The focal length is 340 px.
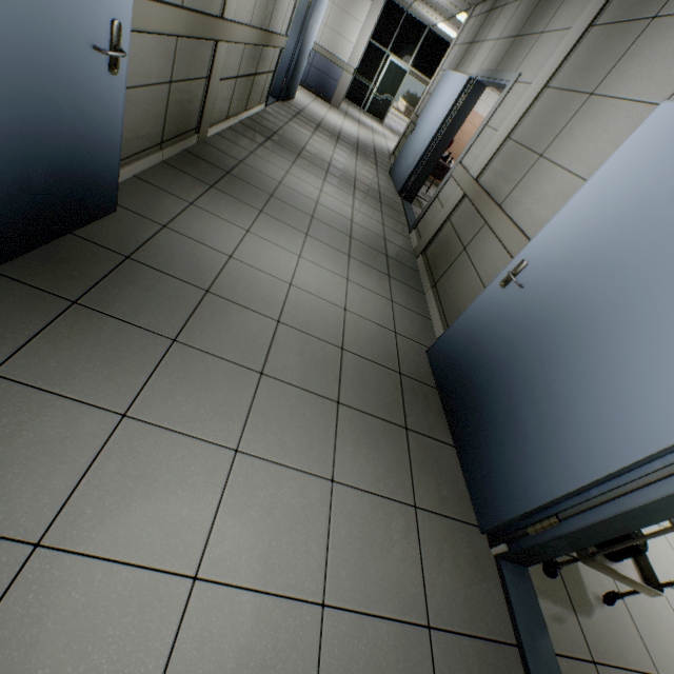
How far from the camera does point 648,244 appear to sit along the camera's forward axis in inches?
61.9

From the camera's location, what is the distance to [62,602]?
100 cm

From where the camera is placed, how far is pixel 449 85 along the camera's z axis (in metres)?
5.94

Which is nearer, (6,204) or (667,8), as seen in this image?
(6,204)

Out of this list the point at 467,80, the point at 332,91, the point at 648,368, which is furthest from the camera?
the point at 332,91

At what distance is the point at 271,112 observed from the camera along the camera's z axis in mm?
6406

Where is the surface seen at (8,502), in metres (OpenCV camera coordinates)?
(-1.07, 0.54, 1.10)

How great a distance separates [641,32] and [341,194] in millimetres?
3315

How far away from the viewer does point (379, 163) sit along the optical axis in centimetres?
789

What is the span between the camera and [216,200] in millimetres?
3096

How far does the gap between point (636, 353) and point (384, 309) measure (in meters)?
1.94

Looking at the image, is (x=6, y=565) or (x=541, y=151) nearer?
(x=6, y=565)

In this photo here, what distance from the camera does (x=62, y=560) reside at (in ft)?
3.49

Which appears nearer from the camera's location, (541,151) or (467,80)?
(541,151)

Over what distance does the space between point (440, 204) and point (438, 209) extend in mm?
59

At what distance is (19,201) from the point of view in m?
1.55

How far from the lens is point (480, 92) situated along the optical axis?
5324mm

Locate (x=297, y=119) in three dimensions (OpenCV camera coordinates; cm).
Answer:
(-82, -454, 704)

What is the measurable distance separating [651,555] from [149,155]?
506 cm

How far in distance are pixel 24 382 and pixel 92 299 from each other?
56 cm

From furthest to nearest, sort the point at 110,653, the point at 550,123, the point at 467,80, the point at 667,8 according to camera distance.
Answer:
the point at 467,80
the point at 550,123
the point at 667,8
the point at 110,653

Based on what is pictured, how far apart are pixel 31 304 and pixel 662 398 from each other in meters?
2.77

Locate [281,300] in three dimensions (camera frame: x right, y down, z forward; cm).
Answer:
(-41, -27, 252)
